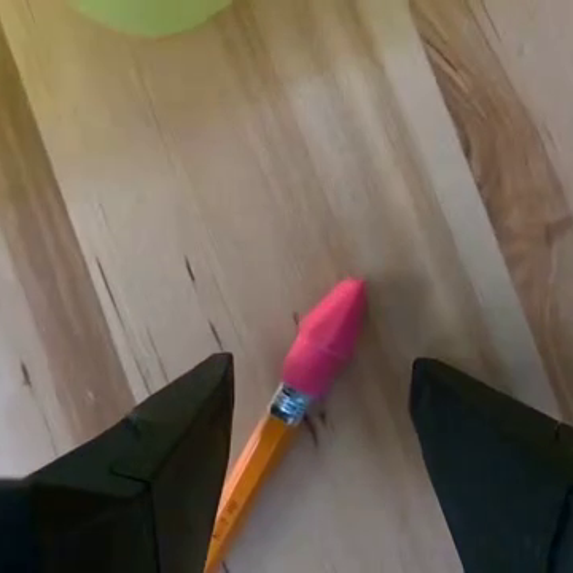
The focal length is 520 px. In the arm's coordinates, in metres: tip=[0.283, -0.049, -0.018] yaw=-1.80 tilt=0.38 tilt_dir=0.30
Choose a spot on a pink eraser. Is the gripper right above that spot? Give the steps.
Pink eraser: pixel (323, 338)
Spot straight below the gripper: (334, 381)
Offset right in the picture ≈ -0.002 m
Offset up in the picture ≈ 0.011 m
Picture right, in the arm's axes = (cos(yaw), sin(yaw)) = (cos(-1.80), sin(-1.80)) = (-0.227, -0.974)
Picture up, in the arm's axes = (-sin(yaw), cos(yaw)) = (0.974, -0.227)
Move = offset right × picture right + offset up × picture up = -0.002 × (-0.227, -0.974) + 0.011 × (0.974, -0.227) = (0.011, -0.001) m
Goal = tip + move = (0.283, -0.049) + (0.011, -0.001) = (0.294, -0.050) m
Length of the move = √(0.011² + (-0.001)²) = 0.011 m
Lined up (within 0.02 m)? 0.011 < 0.02, so yes
